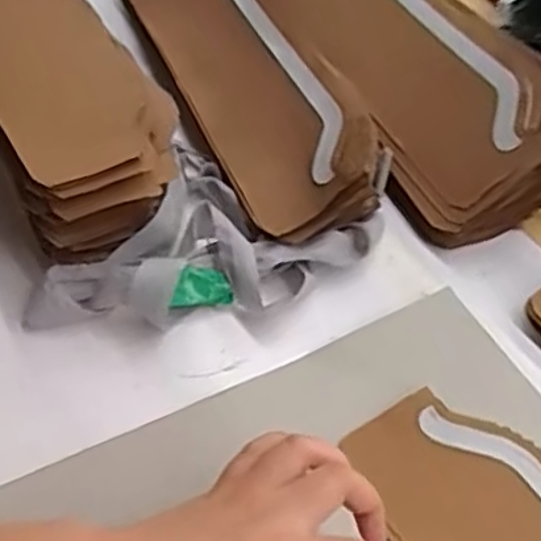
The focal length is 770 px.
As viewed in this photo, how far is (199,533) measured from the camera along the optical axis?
0.36 m

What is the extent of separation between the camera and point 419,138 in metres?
0.62

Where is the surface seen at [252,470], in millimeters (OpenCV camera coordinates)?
(-10, 101, 400)

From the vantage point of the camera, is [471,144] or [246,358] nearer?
[246,358]

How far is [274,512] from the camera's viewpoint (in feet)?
1.24

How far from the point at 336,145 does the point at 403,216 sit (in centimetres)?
8.3

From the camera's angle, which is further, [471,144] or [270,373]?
[471,144]

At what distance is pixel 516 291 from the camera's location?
0.58 m

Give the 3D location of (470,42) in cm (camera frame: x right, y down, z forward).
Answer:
(16.5, -19.0, 64.5)

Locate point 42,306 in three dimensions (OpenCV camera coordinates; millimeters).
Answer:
(-158, 25, 520)

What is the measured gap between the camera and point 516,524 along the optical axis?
0.47m

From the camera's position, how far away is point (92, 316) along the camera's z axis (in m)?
0.53

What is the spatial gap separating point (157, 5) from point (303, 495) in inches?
20.74

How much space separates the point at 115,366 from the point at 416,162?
285mm

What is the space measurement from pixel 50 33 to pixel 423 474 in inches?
17.37

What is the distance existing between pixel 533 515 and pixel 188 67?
0.44 meters

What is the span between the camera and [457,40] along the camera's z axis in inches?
25.56

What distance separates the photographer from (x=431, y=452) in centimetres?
49.2

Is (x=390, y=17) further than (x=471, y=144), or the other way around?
(x=390, y=17)

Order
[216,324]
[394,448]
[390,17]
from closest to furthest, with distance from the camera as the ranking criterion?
1. [394,448]
2. [216,324]
3. [390,17]

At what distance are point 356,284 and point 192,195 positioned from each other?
151 mm

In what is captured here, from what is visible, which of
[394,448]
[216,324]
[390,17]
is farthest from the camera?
[390,17]

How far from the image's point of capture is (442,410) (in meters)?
0.51
